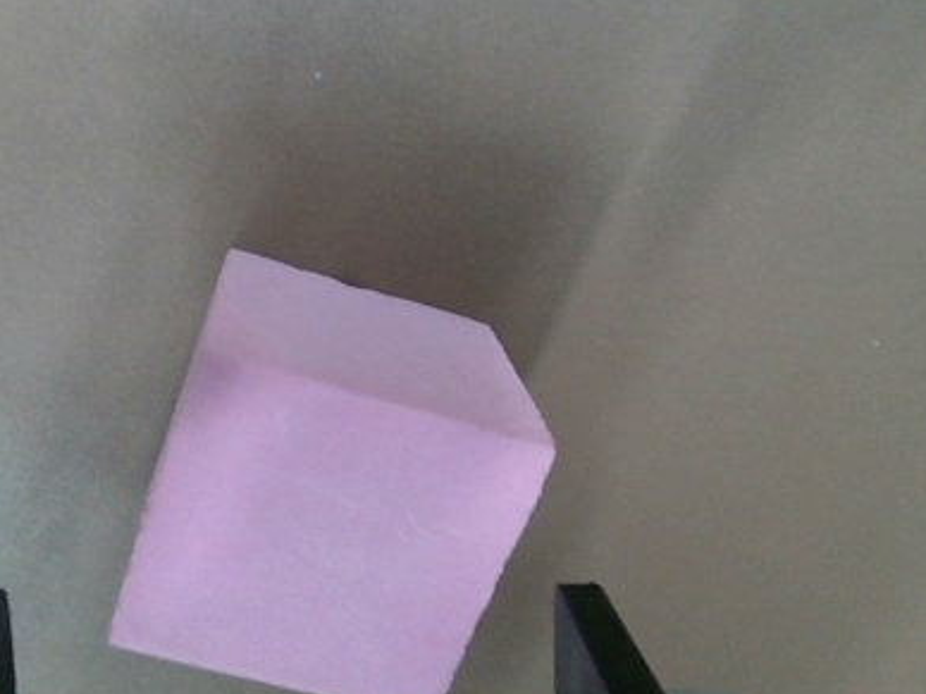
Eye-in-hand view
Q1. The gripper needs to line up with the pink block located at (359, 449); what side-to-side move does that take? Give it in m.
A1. Right 0.013m

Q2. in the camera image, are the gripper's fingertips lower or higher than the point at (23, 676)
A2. Higher

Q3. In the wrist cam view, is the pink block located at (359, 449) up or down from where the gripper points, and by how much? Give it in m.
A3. Up 0.030m

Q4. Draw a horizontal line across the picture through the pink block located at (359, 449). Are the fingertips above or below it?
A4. Below

